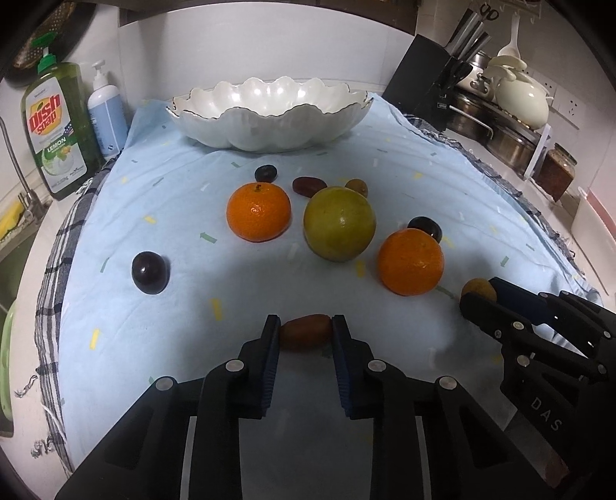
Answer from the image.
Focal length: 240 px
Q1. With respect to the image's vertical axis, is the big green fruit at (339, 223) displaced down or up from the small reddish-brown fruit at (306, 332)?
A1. up

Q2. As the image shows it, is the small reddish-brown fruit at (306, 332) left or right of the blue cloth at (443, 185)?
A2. left

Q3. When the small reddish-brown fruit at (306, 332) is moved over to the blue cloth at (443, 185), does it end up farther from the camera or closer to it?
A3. farther

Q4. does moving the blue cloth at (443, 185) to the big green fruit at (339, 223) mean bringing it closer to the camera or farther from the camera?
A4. closer

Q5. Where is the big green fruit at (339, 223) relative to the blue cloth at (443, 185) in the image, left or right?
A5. left

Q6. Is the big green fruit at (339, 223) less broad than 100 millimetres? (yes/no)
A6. yes

